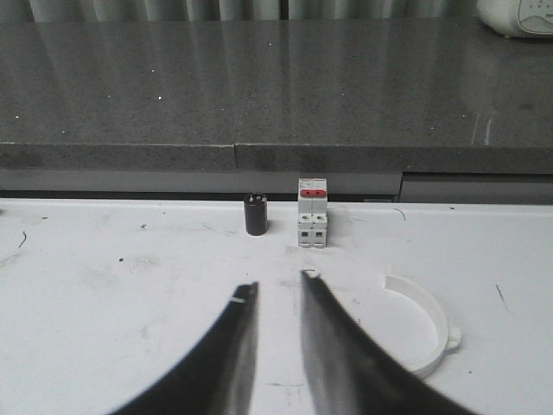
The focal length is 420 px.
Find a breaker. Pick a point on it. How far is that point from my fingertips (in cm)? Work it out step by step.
Where the fingertips would meet: pixel (284, 314), depth ≈ 11.7 cm
Breaker: pixel (312, 189), depth ≈ 51.0 cm
Ahead = object depth - fingertip depth = 51.0 - 11.7 = 39.3 cm
Right of the fingertips ≈ 4.3 cm
Down from the fingertips ≈ -4.1 cm
Distance = √(ahead² + right² + down²) = √(39.3² + 4.3² + (-4.1)²) = 39.7 cm
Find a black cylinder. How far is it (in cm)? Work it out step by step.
Pixel: (254, 201)
Opposite edges: (255, 193), (255, 235)
Span in pixels = 235 - 193 = 42 px
Actual span ≈ 5.7 cm
Distance = focal length · actual span / span in pixels = 420 · 5.7 / 42 = 57.0 cm
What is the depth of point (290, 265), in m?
0.510
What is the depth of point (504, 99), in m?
0.626
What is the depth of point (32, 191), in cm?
64.2
